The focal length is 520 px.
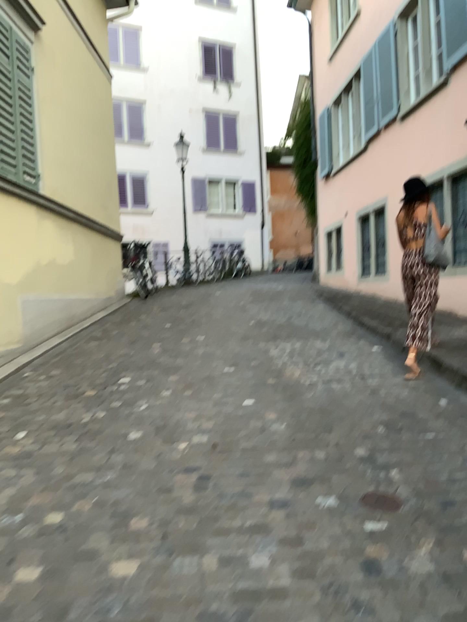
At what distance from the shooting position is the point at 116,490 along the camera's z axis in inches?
101

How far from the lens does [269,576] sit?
1.93 m

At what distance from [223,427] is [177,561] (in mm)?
1345

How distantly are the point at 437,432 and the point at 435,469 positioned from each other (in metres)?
0.49

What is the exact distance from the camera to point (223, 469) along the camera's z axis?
2.77 meters

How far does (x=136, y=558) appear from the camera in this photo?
2.04m

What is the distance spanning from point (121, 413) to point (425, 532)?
216 centimetres

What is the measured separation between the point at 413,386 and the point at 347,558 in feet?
7.34

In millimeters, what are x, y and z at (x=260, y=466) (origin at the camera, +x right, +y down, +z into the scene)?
(149, 872, 2793)

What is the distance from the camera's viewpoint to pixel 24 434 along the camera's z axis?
129 inches

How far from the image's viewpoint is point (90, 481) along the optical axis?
2668 millimetres

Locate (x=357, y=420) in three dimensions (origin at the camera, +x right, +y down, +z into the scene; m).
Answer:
(0.82, 0.76, 3.41)

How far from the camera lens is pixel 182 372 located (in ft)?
15.3

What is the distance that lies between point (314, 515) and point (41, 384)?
9.33 ft

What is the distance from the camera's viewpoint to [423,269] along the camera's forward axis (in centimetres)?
449

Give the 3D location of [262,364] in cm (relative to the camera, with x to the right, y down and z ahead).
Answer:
(28, 56, 484)

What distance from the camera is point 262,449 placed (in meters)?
3.00
